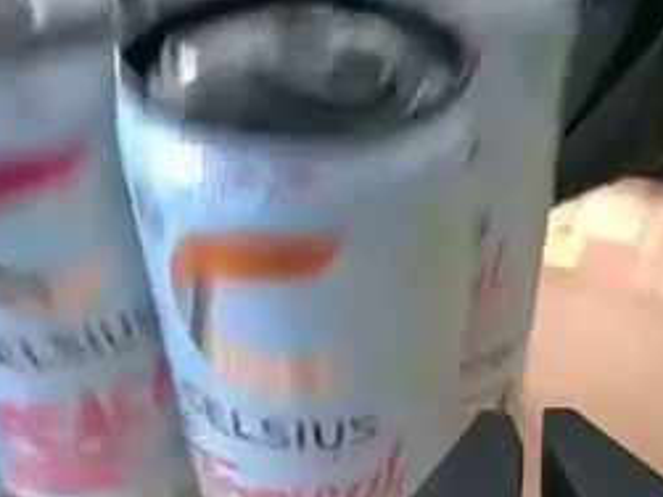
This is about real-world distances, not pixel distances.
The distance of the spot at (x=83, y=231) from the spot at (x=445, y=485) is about 9 cm.
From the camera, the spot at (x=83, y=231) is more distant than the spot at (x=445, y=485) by 7 cm.
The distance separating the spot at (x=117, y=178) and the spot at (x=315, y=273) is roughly 4 cm.
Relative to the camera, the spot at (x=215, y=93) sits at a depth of 13 cm.
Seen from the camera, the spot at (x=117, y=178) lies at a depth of 15 cm.
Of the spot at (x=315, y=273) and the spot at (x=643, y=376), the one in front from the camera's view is the spot at (x=315, y=273).
